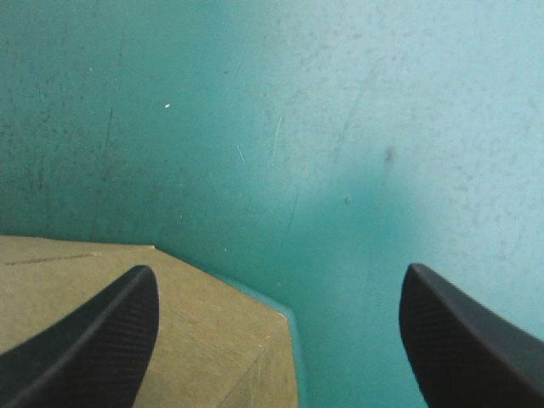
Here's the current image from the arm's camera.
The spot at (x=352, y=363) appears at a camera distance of 26.7 centimeters.
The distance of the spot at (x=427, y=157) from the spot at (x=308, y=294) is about 11.3 centimeters.
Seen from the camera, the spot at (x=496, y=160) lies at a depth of 24.5 centimeters.
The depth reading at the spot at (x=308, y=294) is 27.2 centimeters.
